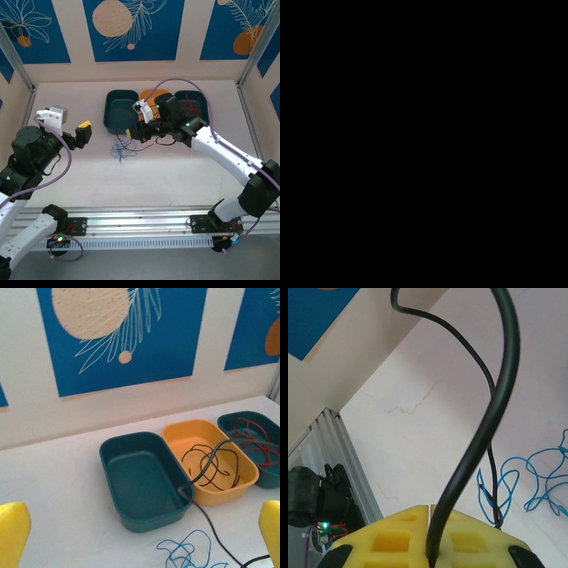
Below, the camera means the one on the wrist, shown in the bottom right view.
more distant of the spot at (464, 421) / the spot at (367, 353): the spot at (367, 353)
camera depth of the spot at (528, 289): 44.2 cm
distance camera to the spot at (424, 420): 46.3 cm
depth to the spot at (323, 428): 65.9 cm
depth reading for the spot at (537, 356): 38.0 cm
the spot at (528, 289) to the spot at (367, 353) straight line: 40.3 cm
